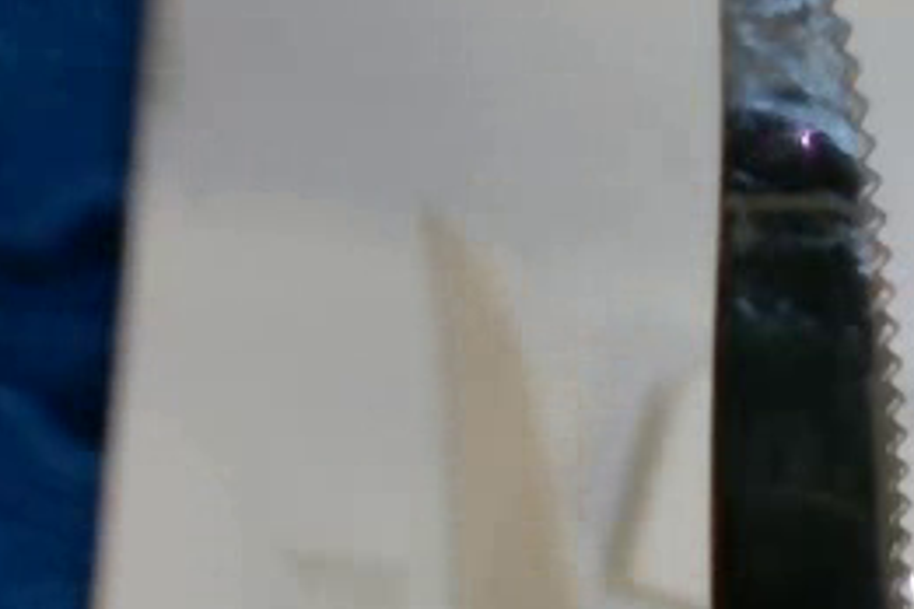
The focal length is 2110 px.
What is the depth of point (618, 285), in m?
0.309
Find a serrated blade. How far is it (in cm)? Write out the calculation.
Location: (810, 561)
Edge pixels: (716, 393), (894, 393)
Apparent size = 894 − 716 = 178 px
True size ≈ 1.4 cm
Depth = focal length × true size / apparent size = 2110 × 1.4 / 178 = 16.6 cm
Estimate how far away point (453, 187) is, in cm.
31.2
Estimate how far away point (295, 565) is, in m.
0.319
